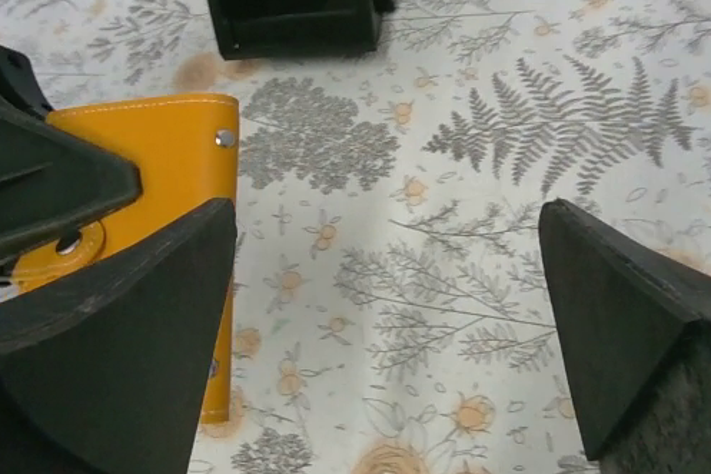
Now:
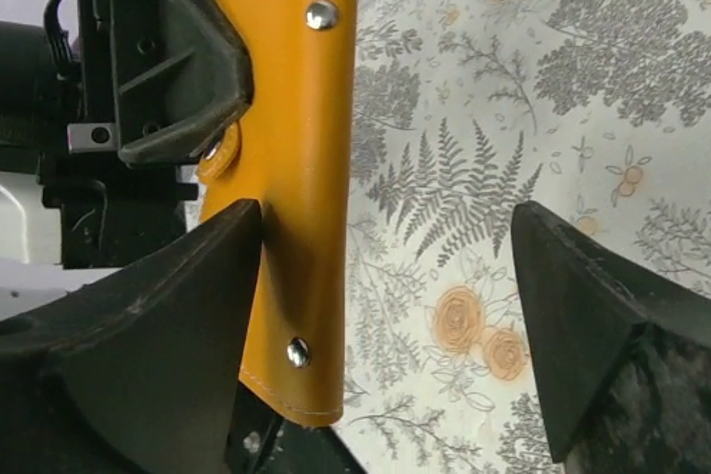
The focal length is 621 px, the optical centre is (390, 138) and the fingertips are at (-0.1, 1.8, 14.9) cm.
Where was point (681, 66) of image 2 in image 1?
[357, 147]
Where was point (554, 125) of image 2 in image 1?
[253, 198]
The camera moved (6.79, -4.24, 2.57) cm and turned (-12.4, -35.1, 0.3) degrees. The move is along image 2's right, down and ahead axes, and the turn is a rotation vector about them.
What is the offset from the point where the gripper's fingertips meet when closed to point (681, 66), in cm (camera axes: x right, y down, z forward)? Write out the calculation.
Same point in image 1: (357, 147)
Lens distortion: small
Corrected for the turn = (357, 147) rotated by (12.4, 35.1, -0.3) degrees = (785, -6)
Shift in x = 785 - 681 = 104 px
Pixels from centre = 785 - 390 = 395 px
Depth = (focal length * move right - pixels from centre * move ahead) / shift = (621 * 6.79 - 395 * 2.57) / 104 = (4216.59 - 1015.15) / 104 = 3201.44 / 104 = 30.8 cm
Right of the camera = (x - centre x) * depth / focal length = (681 - 390) * 30.8 / 621 = 14.4 cm
Down from the camera = (y - centre y) * depth / focal length = (66 - 138) * 30.8 / 621 = -3.6 cm
From the fingertips = (right, down, depth) - fingertips = (14.4, -3.6, 30.8) - (-0.1, 1.8, 14.9) = (14.5, -5.4, 15.9) cm
Would closing now pinch that exact spot? no
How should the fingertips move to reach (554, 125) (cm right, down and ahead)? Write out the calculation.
Same point in image 1: (253, 198)
Lens distortion: small
Corrected for the turn = (253, 198) rotated by (12.4, 35.1, -0.3) degrees = (651, 58)
Shift in x = 651 - 554 = 97 px
Pixels from centre = 651 - 390 = 261 px
Depth = (focal length * move right - pixels from centre * move ahead) / shift = (621 * 6.79 - 261 * 2.57) / 97 = (4216.59 - 670.77) / 97 = 3545.82 / 97 = 36.6 cm
Right of the camera = (x - centre x) * depth / focal length = (554 - 390) * 36.6 / 621 = 9.7 cm
Down from the camera = (y - centre y) * depth / focal length = (125 - 138) * 36.6 / 621 = -0.8 cm
From the fingertips = (right, down, depth) - fingertips = (9.7, -0.8, 36.6) - (-0.1, 1.8, 14.9) = (9.8, -2.6, 21.7) cm
Would closing now pinch that exact spot? no
